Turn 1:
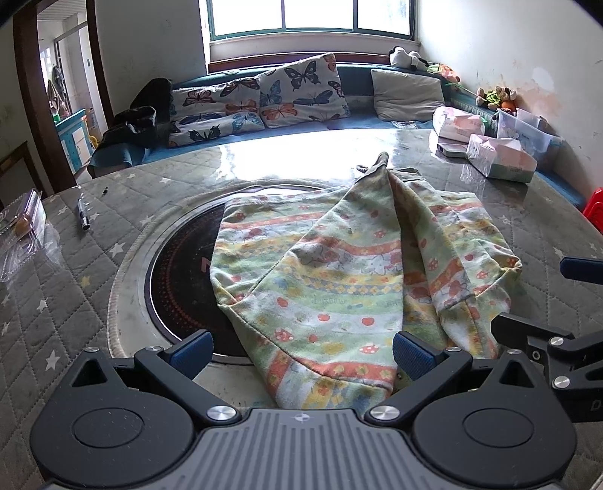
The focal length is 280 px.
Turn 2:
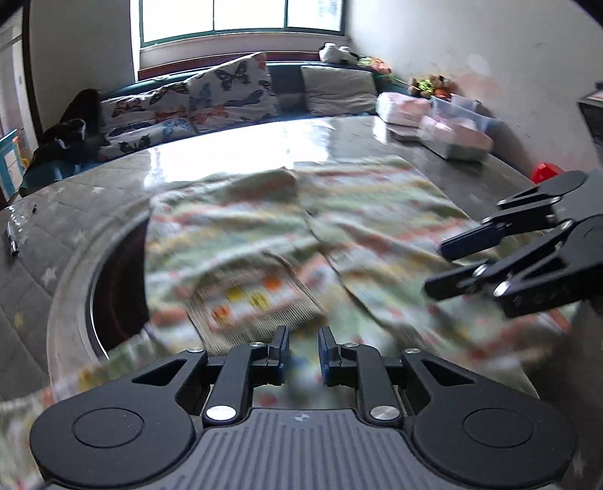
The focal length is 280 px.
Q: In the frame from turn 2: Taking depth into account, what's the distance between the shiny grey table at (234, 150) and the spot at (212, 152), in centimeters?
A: roughly 3.4 centimetres
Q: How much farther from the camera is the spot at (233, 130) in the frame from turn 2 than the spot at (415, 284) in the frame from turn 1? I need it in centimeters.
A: 23.0 centimetres
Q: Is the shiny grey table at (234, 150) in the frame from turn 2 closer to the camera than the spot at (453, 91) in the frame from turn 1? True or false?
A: true
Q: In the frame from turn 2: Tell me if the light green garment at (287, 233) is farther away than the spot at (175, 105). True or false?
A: false
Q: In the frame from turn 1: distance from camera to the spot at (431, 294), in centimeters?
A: roughly 21.1 centimetres
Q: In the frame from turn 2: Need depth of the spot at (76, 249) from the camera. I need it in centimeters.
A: roughly 21.7 centimetres
